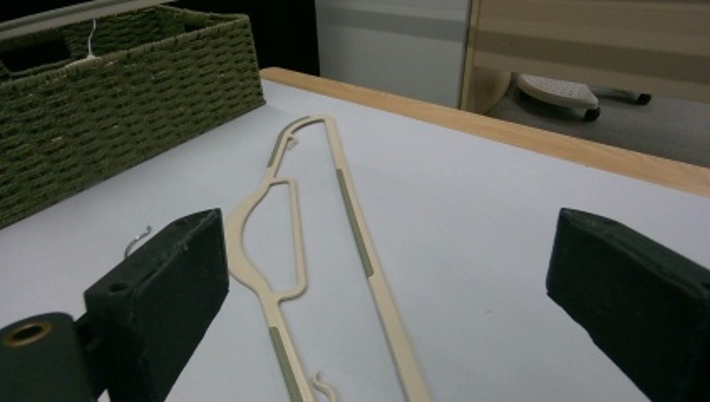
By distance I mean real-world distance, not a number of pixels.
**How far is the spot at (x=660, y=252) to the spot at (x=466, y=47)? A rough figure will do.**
roughly 151 cm

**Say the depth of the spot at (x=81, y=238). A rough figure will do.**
roughly 33 cm

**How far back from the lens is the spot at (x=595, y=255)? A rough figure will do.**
roughly 8 cm

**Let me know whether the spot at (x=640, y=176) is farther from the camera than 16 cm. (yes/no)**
yes

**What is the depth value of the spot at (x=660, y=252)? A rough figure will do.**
roughly 7 cm

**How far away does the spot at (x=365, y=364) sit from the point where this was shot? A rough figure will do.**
roughly 22 cm

